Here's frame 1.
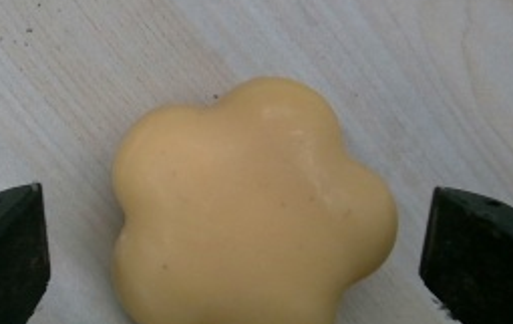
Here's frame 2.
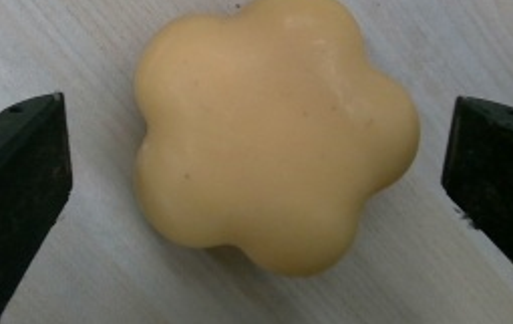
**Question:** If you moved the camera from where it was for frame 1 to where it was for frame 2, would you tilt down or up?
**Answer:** Down.

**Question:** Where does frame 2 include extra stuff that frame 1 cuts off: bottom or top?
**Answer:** Bottom.

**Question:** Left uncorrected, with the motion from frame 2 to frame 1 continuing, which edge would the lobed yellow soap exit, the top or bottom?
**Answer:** Bottom.

